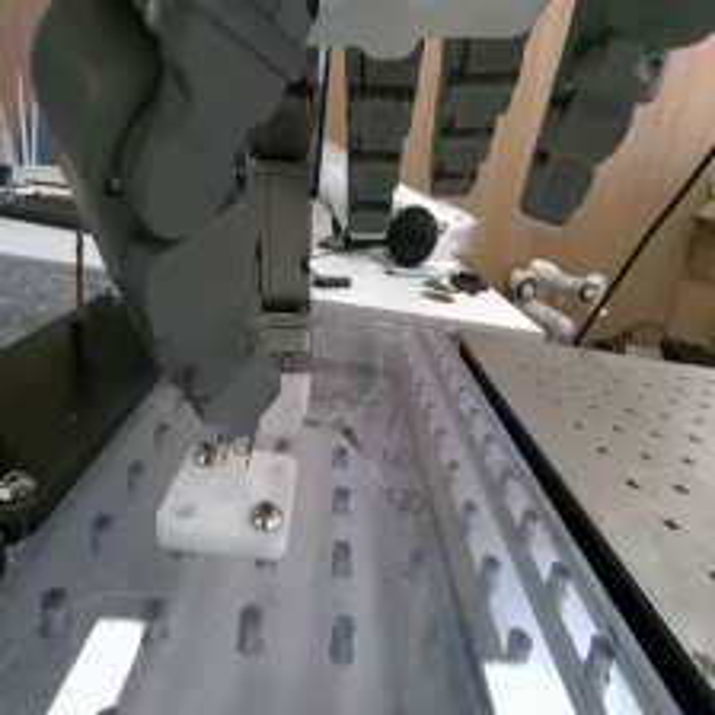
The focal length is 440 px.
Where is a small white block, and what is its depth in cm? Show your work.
Position in the image: (225, 528)
Endpoints: (166, 493), (293, 509)
Size in pixels = sqrt((293 - 166)**2 + (509 - 493)**2) = 128 px
Physical size ~ 4.0 cm
Distance from the camera = focal length * physical size / size in pixels = 440 * 4.0 / 128 = 13.8 cm
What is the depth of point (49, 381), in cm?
18.0
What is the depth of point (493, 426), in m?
0.227
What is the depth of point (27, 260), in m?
0.601
